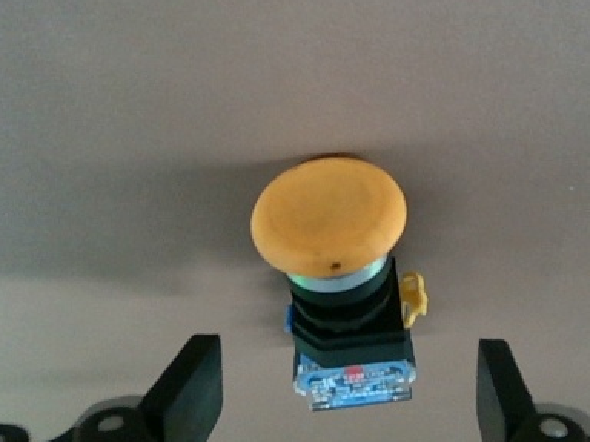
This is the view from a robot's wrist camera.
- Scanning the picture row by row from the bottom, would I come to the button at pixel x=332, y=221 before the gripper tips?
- no
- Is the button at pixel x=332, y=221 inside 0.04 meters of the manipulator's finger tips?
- no
